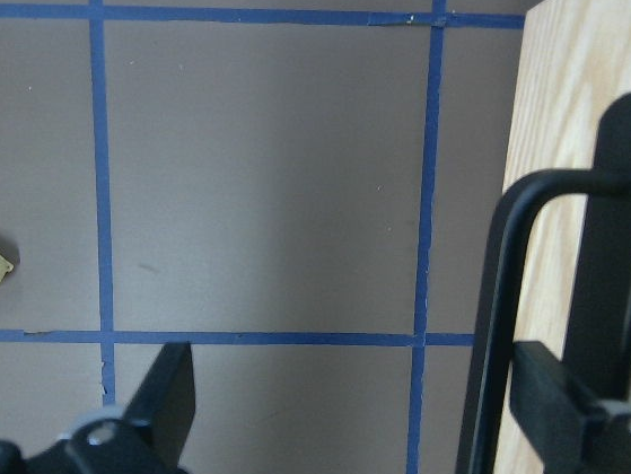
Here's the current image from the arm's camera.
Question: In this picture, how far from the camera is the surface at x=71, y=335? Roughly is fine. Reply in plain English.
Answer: 40 centimetres or so.

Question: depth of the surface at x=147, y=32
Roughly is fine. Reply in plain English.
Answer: Around 37 centimetres.

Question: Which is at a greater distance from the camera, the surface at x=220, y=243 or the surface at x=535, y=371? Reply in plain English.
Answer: The surface at x=220, y=243 sits farther back.

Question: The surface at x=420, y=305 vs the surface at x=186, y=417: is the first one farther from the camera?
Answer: Yes

